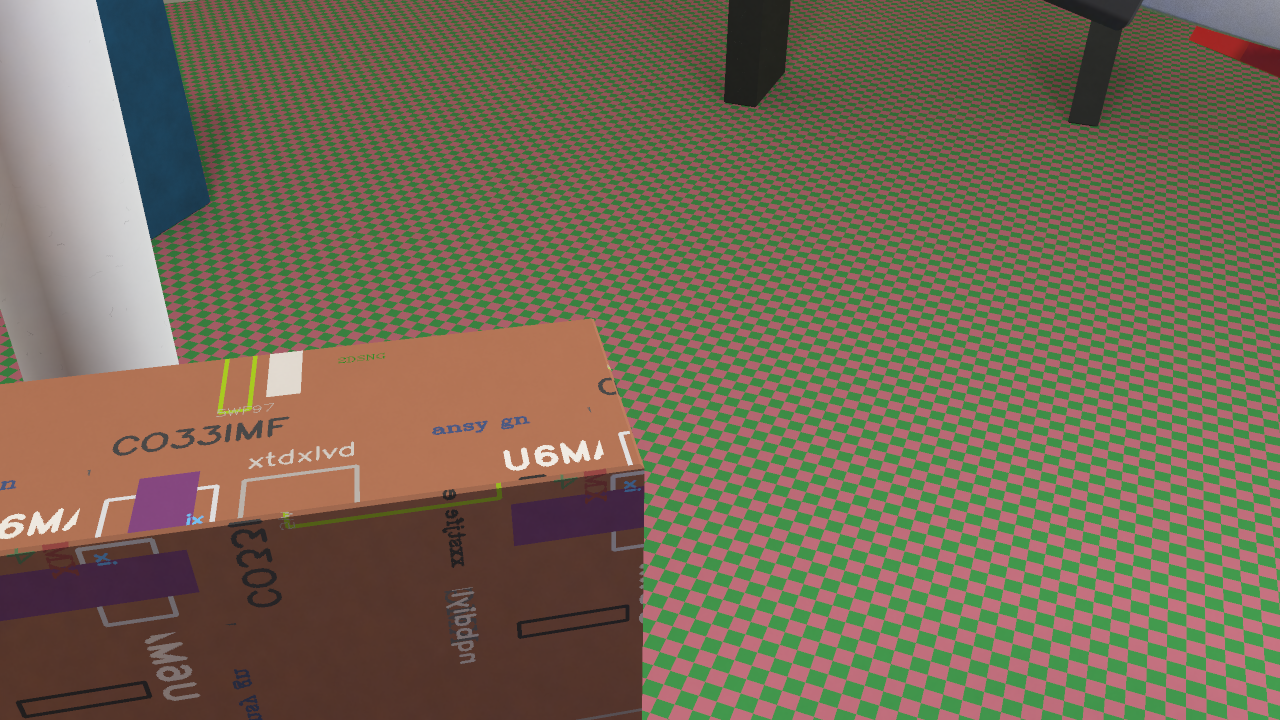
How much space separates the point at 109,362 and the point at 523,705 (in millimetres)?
151

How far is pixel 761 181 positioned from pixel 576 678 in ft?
7.192

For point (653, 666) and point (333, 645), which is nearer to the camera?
point (333, 645)

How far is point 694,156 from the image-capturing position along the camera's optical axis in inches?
98.77

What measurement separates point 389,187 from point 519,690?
7.210ft

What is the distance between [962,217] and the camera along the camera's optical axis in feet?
7.460

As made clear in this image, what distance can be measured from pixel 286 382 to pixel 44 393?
56 mm

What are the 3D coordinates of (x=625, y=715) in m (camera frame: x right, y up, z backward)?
(-0.004, -0.092, -0.293)

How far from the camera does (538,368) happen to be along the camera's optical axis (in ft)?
0.906

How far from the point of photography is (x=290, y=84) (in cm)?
285.5

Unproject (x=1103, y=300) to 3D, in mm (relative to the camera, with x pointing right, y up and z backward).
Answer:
(829, 106, -2012)

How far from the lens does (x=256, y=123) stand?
2648 mm

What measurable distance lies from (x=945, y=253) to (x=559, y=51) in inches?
54.14

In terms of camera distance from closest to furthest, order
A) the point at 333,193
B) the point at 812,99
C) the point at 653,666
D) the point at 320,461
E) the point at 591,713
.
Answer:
the point at 320,461
the point at 591,713
the point at 653,666
the point at 333,193
the point at 812,99

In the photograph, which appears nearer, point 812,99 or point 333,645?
point 333,645

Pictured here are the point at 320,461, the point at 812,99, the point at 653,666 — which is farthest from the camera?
the point at 812,99

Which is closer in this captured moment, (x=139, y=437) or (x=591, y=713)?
(x=139, y=437)

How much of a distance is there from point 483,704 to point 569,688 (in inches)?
0.85

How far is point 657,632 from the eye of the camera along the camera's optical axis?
4.492ft

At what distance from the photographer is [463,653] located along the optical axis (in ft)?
0.875

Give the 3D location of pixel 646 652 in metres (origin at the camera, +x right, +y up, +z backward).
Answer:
(0.008, -0.349, -1.344)

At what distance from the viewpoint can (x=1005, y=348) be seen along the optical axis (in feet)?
6.180

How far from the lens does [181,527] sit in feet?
0.752
